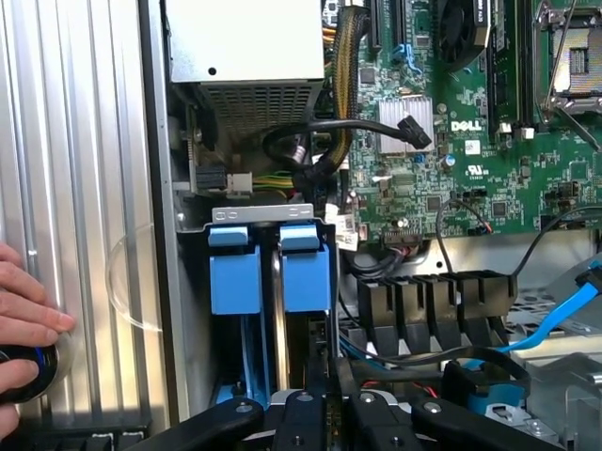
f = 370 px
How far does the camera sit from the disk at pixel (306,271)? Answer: About 15.6 cm.
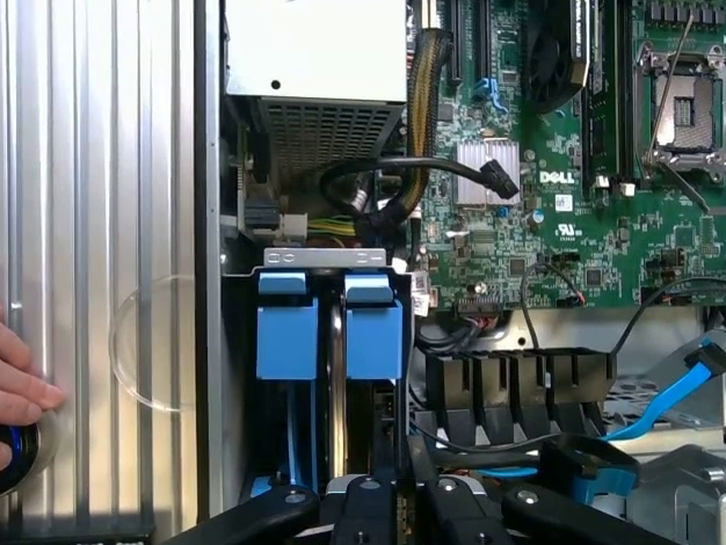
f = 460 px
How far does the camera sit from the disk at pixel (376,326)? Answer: About 16.1 cm.
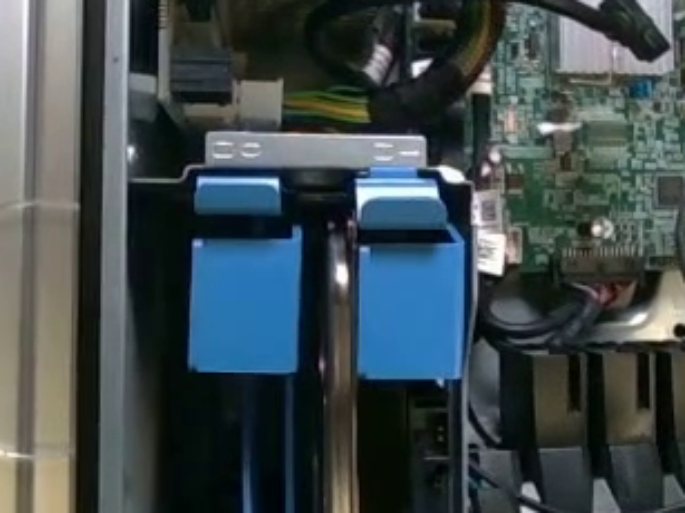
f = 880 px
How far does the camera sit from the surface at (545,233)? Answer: About 31.7 cm.
